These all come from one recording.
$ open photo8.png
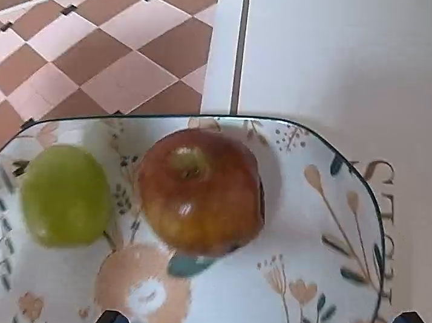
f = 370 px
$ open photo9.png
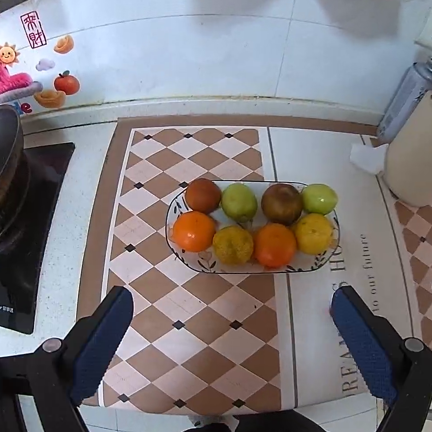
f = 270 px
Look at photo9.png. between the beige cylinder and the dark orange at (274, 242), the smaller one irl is the dark orange.
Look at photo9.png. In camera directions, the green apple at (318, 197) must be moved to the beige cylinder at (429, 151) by 21.7 cm right, 8.5 cm up and 2.3 cm back.
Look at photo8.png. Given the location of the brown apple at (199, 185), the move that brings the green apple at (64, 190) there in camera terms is 7.5 cm right, 0.0 cm up and 1.4 cm back.
